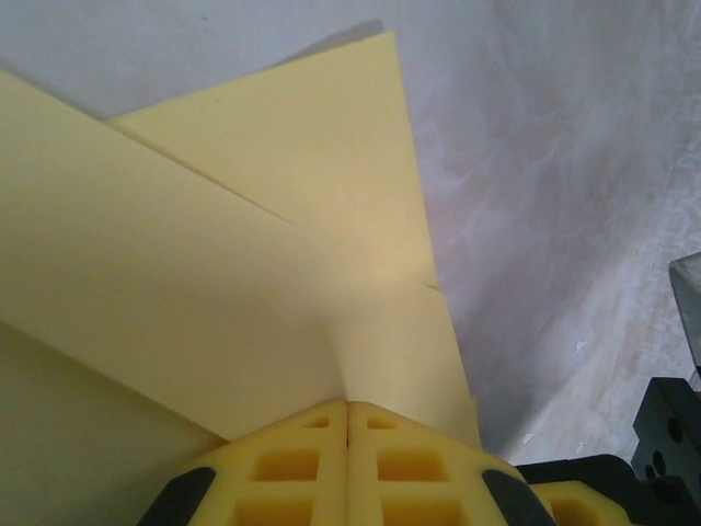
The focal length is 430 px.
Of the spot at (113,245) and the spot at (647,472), the spot at (647,472) is higher.
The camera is 63 mm above the table.
